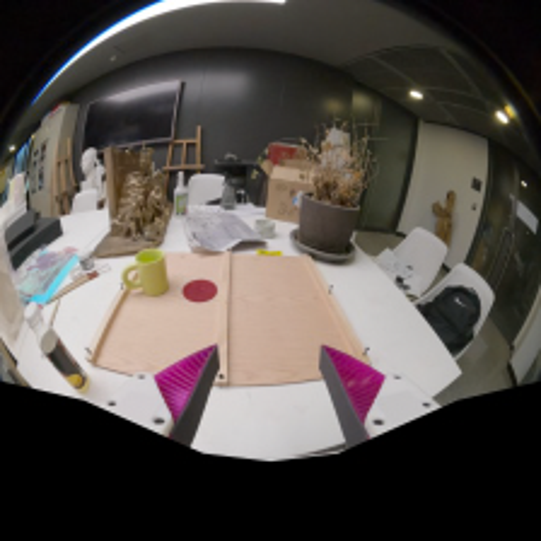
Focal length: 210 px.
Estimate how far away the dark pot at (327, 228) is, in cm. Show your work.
Physical size ≈ 19.1 cm
Edges: (299, 219), (351, 232)
Size in the image = √((351 - 299)² + (232 - 219)²) = 54 px
Depth = focal length × physical size / size in the image = 210 × 19.1 / 54 = 74.3 cm
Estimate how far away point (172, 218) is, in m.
0.939
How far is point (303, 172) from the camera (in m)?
0.950
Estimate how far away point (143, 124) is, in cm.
169.2
